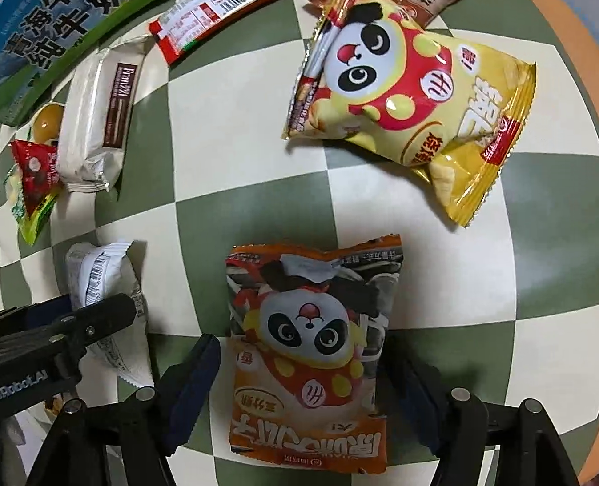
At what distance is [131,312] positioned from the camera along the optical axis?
0.386ft

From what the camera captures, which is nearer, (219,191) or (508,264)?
(508,264)

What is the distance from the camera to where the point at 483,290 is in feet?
0.308

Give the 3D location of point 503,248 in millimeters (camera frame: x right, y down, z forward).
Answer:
(86, 0, 93)

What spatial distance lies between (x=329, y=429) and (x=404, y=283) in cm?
7.2

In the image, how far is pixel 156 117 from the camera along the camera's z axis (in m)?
0.134

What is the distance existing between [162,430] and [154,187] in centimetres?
12.5

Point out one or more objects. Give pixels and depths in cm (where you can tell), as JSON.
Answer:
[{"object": "orange panda snack bag", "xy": [308, 356]}, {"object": "milk carton box", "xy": [50, 31]}, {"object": "yellow panda chip bag", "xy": [410, 93]}, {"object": "red-white packet", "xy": [237, 4]}, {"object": "green-and-cream checked tablecloth", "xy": [415, 230], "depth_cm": 10.3}]

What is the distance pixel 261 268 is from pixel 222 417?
0.091 m

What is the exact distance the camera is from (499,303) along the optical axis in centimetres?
9.1

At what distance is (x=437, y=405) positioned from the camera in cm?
5.8

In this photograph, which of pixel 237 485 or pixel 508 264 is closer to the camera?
pixel 508 264

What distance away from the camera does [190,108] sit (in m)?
0.129

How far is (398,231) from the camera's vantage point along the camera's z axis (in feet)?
0.346

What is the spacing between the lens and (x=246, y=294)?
0.360 ft

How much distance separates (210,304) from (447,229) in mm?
113

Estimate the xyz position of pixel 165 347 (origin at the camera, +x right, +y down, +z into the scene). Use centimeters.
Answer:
(-7.7, 5.8, 13.5)

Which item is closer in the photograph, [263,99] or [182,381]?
[182,381]
